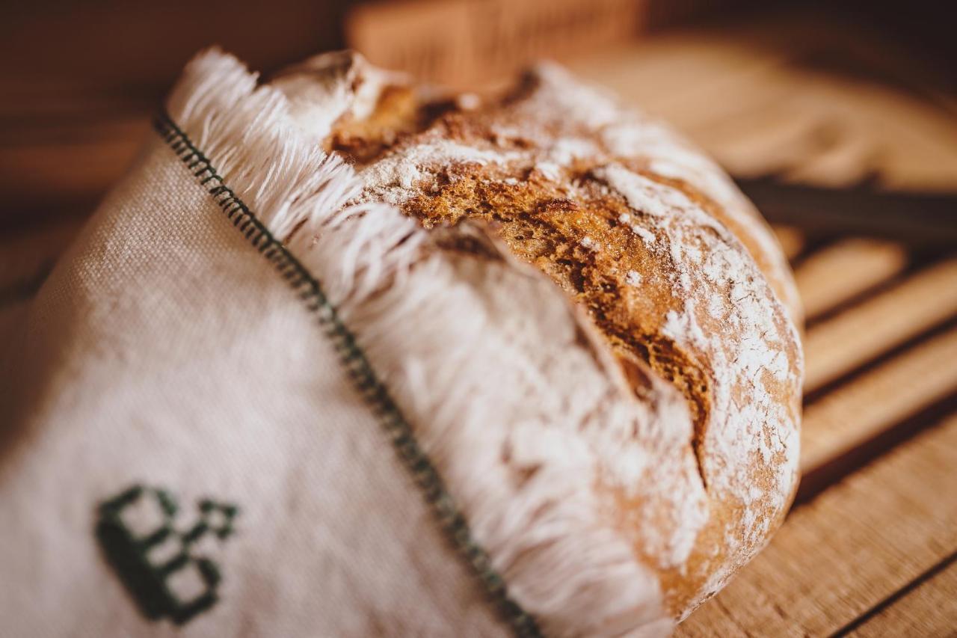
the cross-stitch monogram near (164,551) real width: 0.036 metres.
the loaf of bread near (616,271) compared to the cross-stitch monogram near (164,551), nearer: The cross-stitch monogram.
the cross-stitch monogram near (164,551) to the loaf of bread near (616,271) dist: 0.147 metres.
